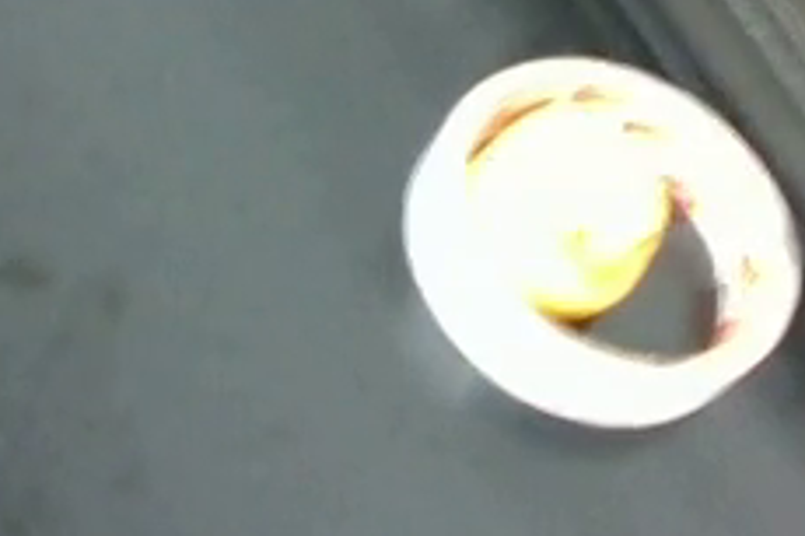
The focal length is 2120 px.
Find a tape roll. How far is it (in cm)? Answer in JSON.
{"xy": [554, 369], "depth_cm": 48.8}
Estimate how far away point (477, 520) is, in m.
0.476
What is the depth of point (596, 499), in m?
0.488
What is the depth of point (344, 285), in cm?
49.7
